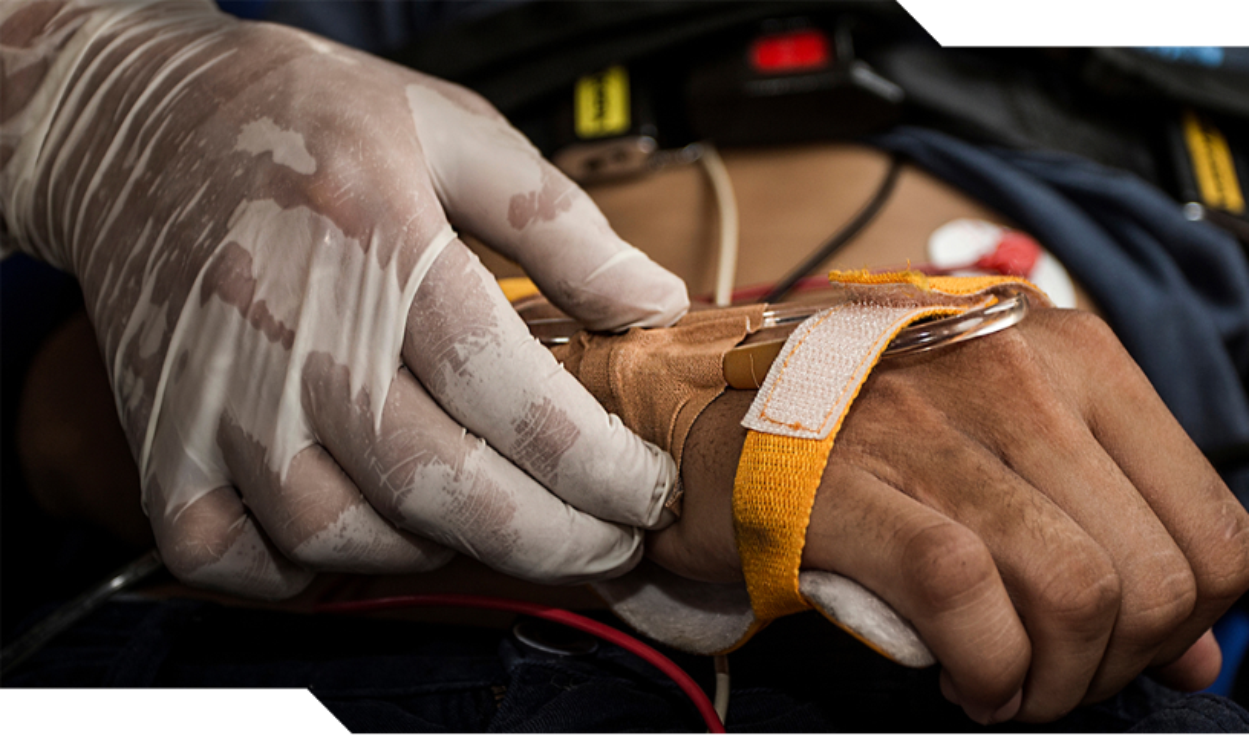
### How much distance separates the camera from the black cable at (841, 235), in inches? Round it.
~11 in

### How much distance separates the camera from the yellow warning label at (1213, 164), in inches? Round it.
~12 in

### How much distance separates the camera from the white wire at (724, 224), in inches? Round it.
~11 in

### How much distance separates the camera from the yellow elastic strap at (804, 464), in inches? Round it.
~7 in

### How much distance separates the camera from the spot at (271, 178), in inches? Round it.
~8 in

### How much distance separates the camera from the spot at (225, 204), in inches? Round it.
~8 in

